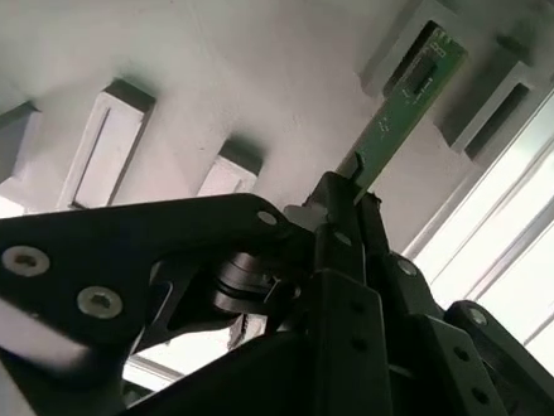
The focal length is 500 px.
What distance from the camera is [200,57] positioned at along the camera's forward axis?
0.185 metres

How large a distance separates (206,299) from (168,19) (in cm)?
11.5

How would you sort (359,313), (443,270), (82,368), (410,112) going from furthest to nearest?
(443,270) → (410,112) → (359,313) → (82,368)

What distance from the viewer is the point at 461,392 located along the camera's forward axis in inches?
3.07

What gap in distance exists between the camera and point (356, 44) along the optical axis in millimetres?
179

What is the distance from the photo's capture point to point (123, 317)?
73mm

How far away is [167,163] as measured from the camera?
20.6 cm

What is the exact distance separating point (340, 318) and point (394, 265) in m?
0.043

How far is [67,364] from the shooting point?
67 mm

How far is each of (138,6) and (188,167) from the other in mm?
61

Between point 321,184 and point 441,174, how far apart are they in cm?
7.4

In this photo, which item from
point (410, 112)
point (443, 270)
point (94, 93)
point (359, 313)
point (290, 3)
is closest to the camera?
point (359, 313)

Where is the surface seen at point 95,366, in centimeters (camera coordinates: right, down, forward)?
(-2.5, 2.2, 6.8)

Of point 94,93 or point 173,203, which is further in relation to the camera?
point 94,93

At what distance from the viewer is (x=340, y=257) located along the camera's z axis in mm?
109

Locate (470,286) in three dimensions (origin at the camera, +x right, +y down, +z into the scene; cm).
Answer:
(9.2, 3.7, 23.0)

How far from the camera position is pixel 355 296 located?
0.093 metres

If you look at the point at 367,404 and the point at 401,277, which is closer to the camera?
the point at 367,404

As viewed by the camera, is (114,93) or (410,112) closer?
(410,112)

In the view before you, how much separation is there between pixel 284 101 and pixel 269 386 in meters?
0.133

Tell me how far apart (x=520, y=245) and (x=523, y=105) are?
81mm

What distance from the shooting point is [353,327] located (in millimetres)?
84

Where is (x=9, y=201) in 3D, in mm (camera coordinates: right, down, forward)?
(-119, -3, 231)
